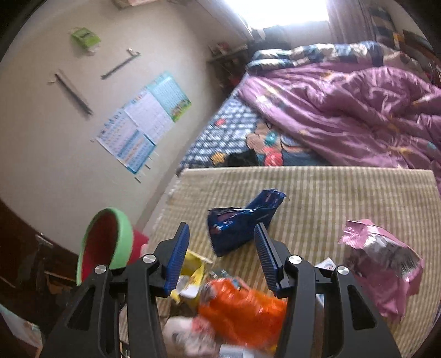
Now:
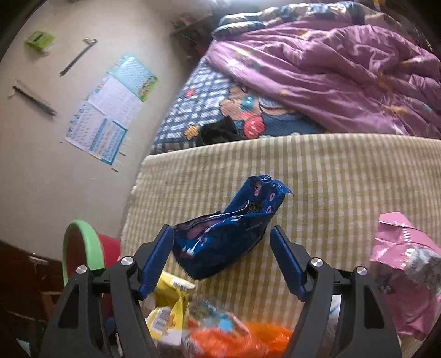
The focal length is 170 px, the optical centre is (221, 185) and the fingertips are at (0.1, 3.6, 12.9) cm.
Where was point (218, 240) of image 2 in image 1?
[238, 224]
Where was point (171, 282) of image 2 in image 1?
[196, 254]
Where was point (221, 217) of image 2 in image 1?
[242, 210]
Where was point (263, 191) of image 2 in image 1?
[271, 198]
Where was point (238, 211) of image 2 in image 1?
[253, 208]
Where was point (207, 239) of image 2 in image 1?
[232, 221]
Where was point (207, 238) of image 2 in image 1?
[232, 221]
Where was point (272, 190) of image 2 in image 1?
[276, 197]
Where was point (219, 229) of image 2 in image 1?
[239, 217]
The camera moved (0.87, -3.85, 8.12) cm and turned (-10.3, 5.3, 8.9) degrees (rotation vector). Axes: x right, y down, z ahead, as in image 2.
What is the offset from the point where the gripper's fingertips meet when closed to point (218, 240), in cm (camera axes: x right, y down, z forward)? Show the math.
In image 1: (238, 224)
Lens distortion: small
With the camera's turn undone = (238, 224) rotated by (10.3, -5.3, -8.9) degrees = (225, 191)
Disparity in y = 191 - 240 = -49 px
Pixels from centre = 191 - 185 = 6 px
Depth = (focal length · move down - pixels from centre · move ahead) / disparity = (170 · (-3.85) - 6 · 8.12) / (-49) = (-654.5 - 48.72) / (-49) = -703.22 / (-49) = 14.4 cm
Right of the camera = (x - centre x) · depth / focal length = (218 - 221) · 14.4 / 170 = -0.3 cm
Down from the camera = (y - centre y) · depth / focal length = (240 - 185) · 14.4 / 170 = 4.7 cm
From the fingertips = (right, down, depth) - fingertips = (-0.3, 4.7, 14.4) - (0.1, 3.6, 12.9) = (-0.4, 1.1, 1.5) cm
Would the fingertips close on that exact spot? maybe
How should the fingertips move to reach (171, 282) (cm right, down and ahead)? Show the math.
In image 1: (196, 254)
Lens distortion: too large to triangulate
Depth by eye ≈ 15.0 cm
Right of the camera ≈ -5.1 cm
Down from the camera ≈ 10.0 cm
From the fingertips = (right, down, depth) - fingertips = (-5.1, 10.0, 15.0) - (0.1, 3.6, 12.9) = (-5.2, 6.4, 2.1) cm
Would the fingertips close on that exact spot? no
